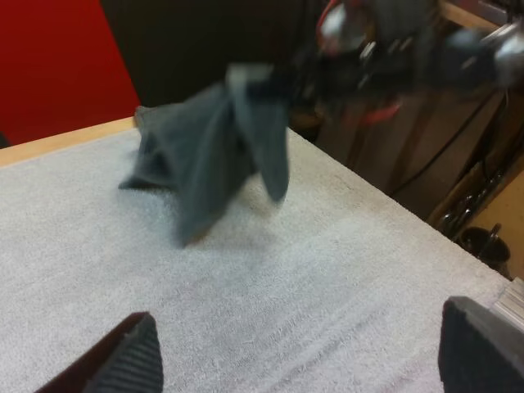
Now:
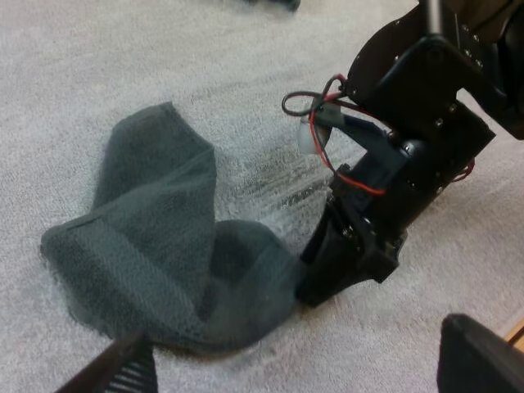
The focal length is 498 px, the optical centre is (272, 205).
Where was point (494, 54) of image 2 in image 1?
moved
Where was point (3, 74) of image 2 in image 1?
out of view
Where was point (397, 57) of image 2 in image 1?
moved
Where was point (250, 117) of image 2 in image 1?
[220, 310]
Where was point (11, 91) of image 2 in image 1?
out of view
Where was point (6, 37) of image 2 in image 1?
out of view
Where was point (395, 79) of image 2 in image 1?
moved
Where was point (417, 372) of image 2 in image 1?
out of view
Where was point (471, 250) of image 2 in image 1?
out of view
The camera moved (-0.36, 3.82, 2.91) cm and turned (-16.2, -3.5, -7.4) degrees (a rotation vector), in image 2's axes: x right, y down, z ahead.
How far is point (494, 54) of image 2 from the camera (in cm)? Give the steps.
In image 1: it moved, so can't triangulate
Estimated depth ≈ 25.5 cm
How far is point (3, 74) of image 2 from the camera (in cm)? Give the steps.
In image 1: out of view, so can't triangulate
Estimated depth ≈ 39.3 cm
